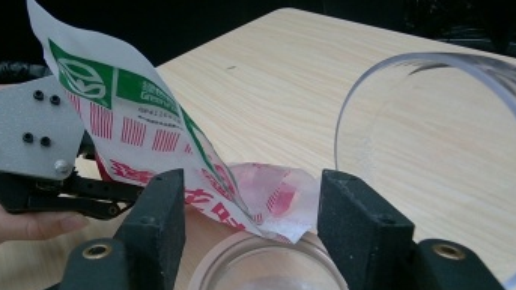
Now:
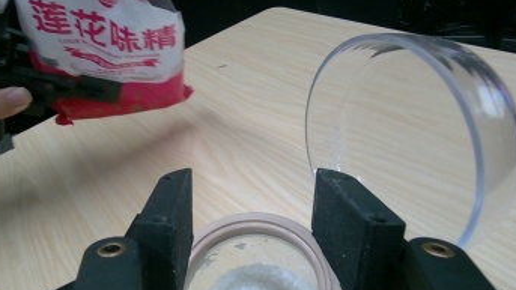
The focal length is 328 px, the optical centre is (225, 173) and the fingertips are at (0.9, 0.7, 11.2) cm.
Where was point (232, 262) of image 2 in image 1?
[251, 274]
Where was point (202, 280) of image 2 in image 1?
out of view
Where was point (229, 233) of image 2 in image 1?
[249, 247]
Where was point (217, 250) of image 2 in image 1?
[236, 263]
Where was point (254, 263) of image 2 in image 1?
[273, 276]
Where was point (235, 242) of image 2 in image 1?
[254, 255]
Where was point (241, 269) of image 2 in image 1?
[259, 282]
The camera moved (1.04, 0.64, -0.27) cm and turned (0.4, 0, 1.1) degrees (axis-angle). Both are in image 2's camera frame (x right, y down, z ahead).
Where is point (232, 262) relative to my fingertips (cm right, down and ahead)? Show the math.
Match in image 1: (251, 274)
Lens distortion: small
Without the rotation = (251, 274) rotated by (-0.4, 0, -1.1) degrees = (253, 276)
Parallax in x = 253 - 232 = 21 px
Pixels from centre = 253 - 225 = 28 px
Depth = (focal length × move right - pixels from centre × move ahead) / parallax = (328 × 1.04 - 28 × (-0.27)) / 21 = (341.12 - (-7.56)) / 21 = 348.68 / 21 = 16.6 cm
Right of the camera = (x - centre x) × depth / focal length = (232 - 225) × 16.6 / 328 = 0.4 cm
Down from the camera = (y - centre y) × depth / focal length = (262 - 173) × 16.6 / 328 = 4.5 cm
From the fingertips = (right, down, depth) - fingertips = (0.4, 4.5, 16.6) - (0.9, 0.7, 11.2) = (-0.5, 3.8, 5.4) cm
Is that point where the fingertips would close? no
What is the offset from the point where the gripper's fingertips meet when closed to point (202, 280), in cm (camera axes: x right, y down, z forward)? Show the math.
Match in image 1: out of view, so can't triangulate
Depth by eye ≈ 16.4 cm
Right of the camera = (x - centre x) × depth / focal length = (202 - 225) × 16.4 / 328 = -1.1 cm
Down from the camera = (y - centre y) × depth / focal length = (280 - 173) × 16.4 / 328 = 5.3 cm
From the fingertips = (right, down, depth) - fingertips = (-1.1, 5.3, 16.4) - (0.9, 0.7, 11.2) = (-2.0, 4.6, 5.2) cm
Is that point where the fingertips would close? no
